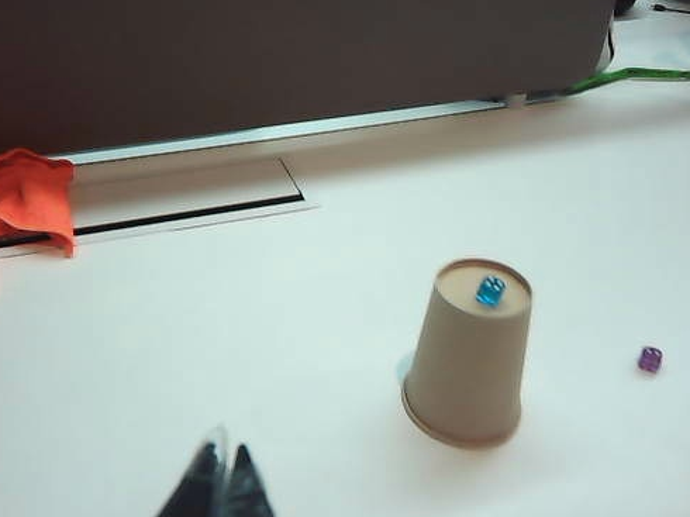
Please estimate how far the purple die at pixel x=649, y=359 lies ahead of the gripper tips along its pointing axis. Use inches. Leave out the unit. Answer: 10
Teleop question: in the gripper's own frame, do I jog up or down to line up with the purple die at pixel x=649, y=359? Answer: down
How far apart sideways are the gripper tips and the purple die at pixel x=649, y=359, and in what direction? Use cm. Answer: right 25
